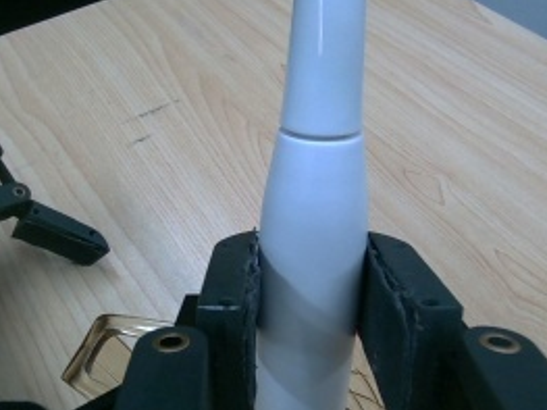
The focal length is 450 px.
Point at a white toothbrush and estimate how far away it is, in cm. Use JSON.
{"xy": [310, 232], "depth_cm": 8.6}
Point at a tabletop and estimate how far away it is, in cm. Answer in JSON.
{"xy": [498, 180], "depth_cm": 26.6}
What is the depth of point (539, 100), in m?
0.304
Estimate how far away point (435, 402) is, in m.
0.076
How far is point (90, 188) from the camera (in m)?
0.264
